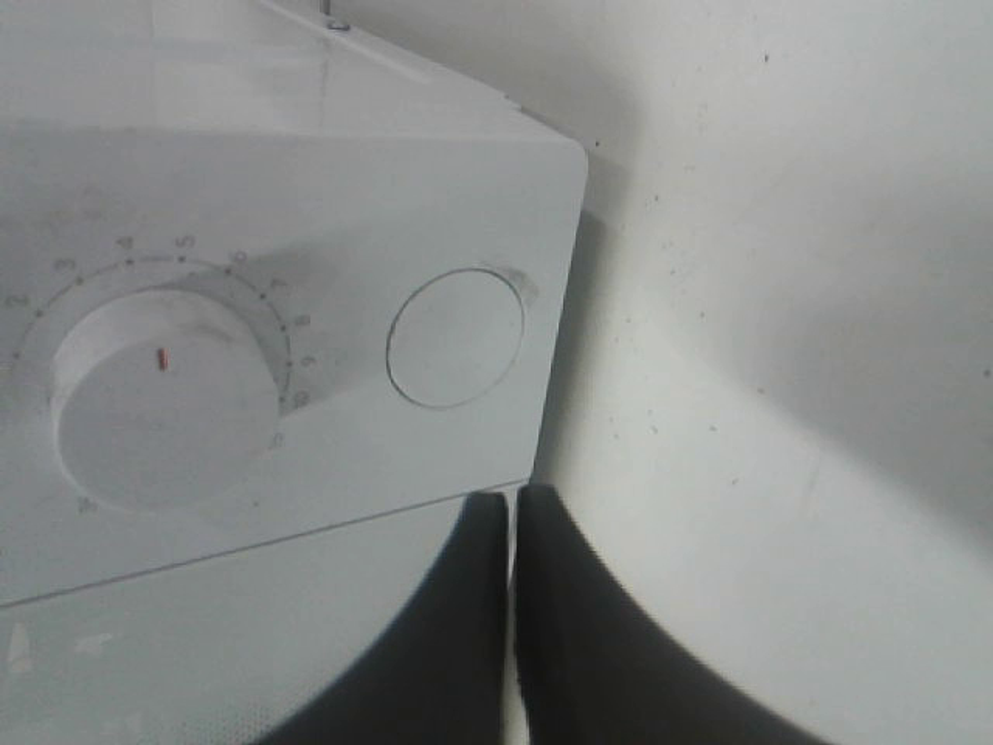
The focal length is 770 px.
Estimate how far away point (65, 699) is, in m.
0.169
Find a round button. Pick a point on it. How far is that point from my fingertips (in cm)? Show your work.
Where the fingertips would meet: pixel (529, 605), depth ≈ 11.6 cm
Round button: pixel (453, 336), depth ≈ 17.5 cm
Ahead = object depth - fingertip depth = 17.5 - 11.6 = 5.9 cm
Right of the fingertips ≈ -1.4 cm
Down from the fingertips ≈ -4.1 cm
Distance = √(ahead² + right² + down²) = √(5.9² + (-1.4)² + (-4.1)²) = 7.3 cm
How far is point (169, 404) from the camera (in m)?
0.133
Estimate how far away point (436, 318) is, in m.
0.171
